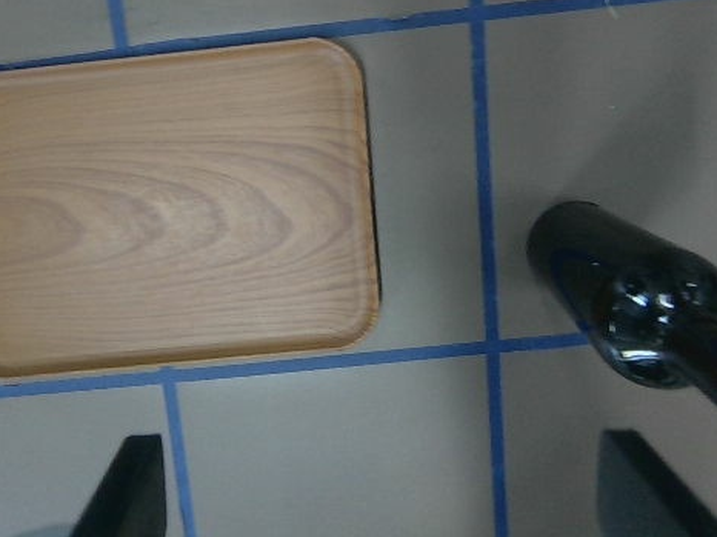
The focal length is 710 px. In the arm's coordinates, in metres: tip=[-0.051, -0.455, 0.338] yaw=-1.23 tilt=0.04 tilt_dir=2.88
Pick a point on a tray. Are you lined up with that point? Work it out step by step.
Tray: pixel (148, 208)
Going straight down, the gripper lands at: (352, 205)
Gap right in the picture ≈ -0.146 m
Gap up in the picture ≈ 0.001 m
Picture right, in the arm's axes = (cos(yaw), sin(yaw)) = (cos(-1.23), sin(-1.23)) = (0.334, -0.942)
Picture up, in the arm's axes = (-sin(yaw), cos(yaw)) = (0.942, 0.334)
Move = gap right × picture right + gap up × picture up = -0.146 × (0.334, -0.942) + 0.001 × (0.942, 0.334) = (-0.048, 0.138) m
Target = tip + move = (-0.051, -0.455) + (-0.048, 0.138) = (-0.099, -0.317) m
Distance to move = √((-0.048)² + 0.138²) = 0.146 m
Lined up (within 0.02 m)? 0.146 ≥ 0.02, so no
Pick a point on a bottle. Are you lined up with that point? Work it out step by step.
Bottle: pixel (653, 306)
Going straight down, the gripper lands at: (352, 205)
Gap right in the picture ≈ 0.143 m
Gap up in the picture ≈ -0.027 m
Picture right, in the arm's axes = (cos(yaw), sin(yaw)) = (cos(-1.23), sin(-1.23)) = (0.334, -0.942)
Picture up, in the arm's axes = (-sin(yaw), cos(yaw)) = (0.942, 0.334)
Move = gap right × picture right + gap up × picture up = 0.143 × (0.334, -0.942) + (-0.027) × (0.942, 0.334) = (0.022, -0.144) m
Target = tip + move = (-0.051, -0.455) + (0.022, -0.144) = (-0.029, -0.599) m
Distance to move = √(0.022² + (-0.144)²) = 0.146 m
Lined up (within 0.02 m)? 0.146 ≥ 0.02, so no
